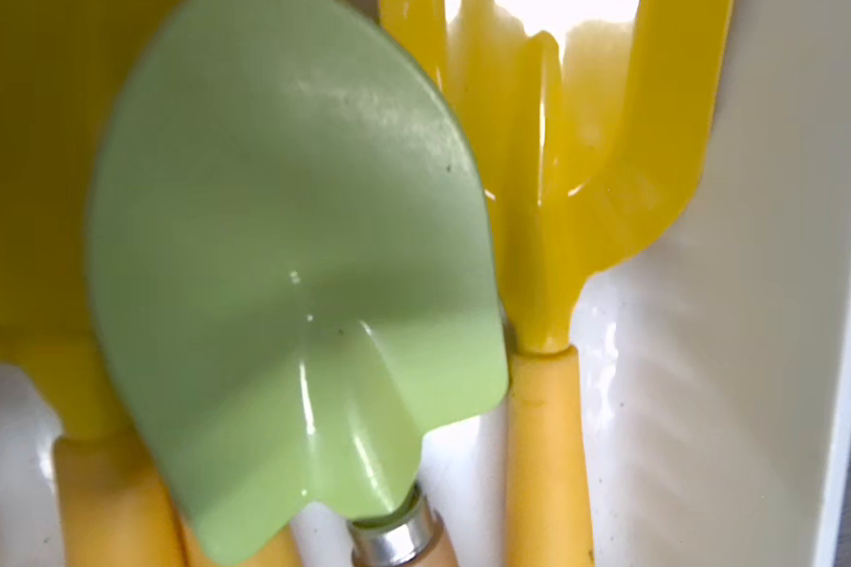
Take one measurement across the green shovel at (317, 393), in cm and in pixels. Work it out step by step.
Real size ≈ 6.9 cm
Opposite edges: (132, 418), (505, 368)
Apparent size = sqrt((505 - 132)^2 + (418 - 368)^2) = 376 px
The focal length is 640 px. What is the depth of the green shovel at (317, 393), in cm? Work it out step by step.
Distance from the camera = focal length * real size / apparent size = 640 * 6.9 / 376 = 11.7 cm
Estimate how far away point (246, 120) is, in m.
0.096
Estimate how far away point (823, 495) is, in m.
0.124
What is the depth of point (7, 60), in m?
0.086
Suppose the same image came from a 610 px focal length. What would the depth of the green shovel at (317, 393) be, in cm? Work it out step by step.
Distance from the camera = focal length * real size / apparent size = 610 * 6.9 / 376 = 11.2 cm
